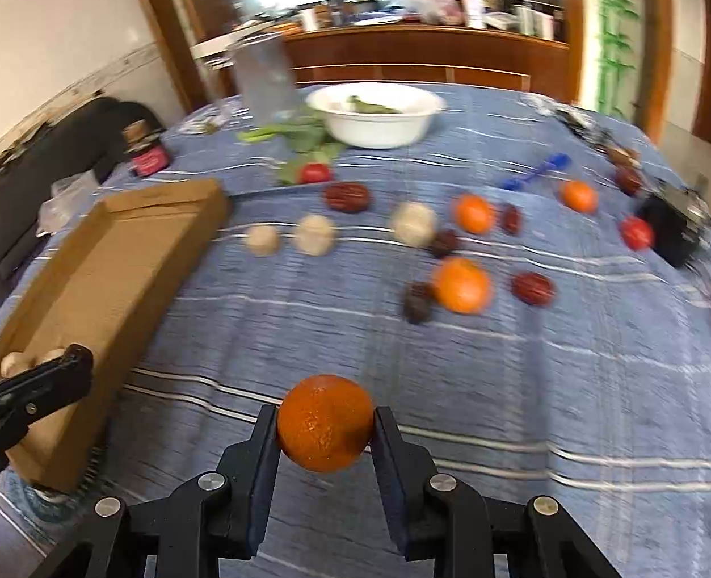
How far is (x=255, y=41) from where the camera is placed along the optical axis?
13.86 inches

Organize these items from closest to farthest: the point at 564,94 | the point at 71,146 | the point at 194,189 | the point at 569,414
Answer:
1. the point at 569,414
2. the point at 194,189
3. the point at 564,94
4. the point at 71,146

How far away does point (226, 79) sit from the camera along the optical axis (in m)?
1.10

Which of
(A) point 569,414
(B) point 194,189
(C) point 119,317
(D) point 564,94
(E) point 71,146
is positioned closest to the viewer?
(A) point 569,414

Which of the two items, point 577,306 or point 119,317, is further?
point 119,317

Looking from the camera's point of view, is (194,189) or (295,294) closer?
(295,294)

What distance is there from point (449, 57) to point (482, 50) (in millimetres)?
88

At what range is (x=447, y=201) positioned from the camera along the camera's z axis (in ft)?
0.96

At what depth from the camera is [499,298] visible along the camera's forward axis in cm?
22.4

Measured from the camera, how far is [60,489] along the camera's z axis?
0.14 meters

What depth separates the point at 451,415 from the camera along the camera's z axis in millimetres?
175

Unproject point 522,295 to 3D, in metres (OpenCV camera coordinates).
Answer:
(0.111, 0.002, 0.213)

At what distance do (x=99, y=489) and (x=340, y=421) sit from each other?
0.20m

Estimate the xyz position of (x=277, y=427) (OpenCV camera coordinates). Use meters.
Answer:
(-0.024, 0.043, 0.100)

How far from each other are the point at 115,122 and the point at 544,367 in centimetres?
149.0

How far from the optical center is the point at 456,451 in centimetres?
16.2

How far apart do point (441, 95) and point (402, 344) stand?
0.44 metres

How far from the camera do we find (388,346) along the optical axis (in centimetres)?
21.0

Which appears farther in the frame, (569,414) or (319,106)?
(319,106)

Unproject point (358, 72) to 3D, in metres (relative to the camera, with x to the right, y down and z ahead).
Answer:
(0.022, -0.617, 0.853)

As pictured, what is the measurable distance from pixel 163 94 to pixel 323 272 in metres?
1.63

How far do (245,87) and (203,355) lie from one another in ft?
1.24

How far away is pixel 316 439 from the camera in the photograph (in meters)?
0.10
